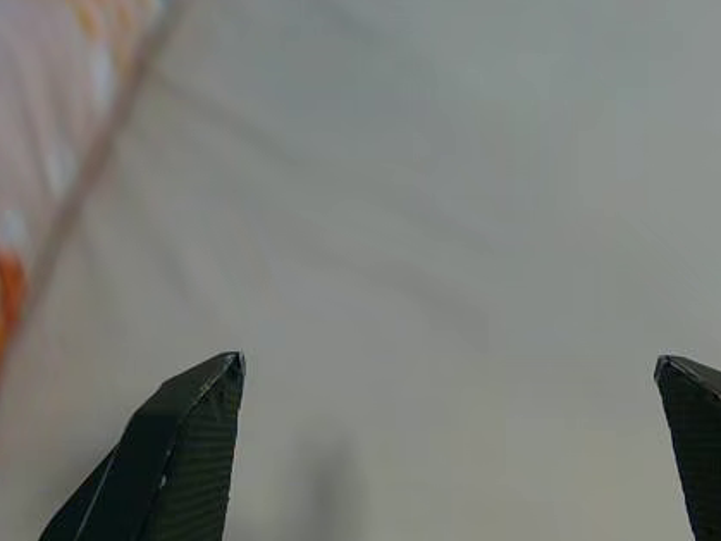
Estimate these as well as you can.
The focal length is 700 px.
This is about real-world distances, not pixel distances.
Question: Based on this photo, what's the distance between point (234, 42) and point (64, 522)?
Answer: 49.8 cm.

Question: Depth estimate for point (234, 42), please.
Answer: 52.3 cm.

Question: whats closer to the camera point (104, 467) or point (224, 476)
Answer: Point (104, 467).

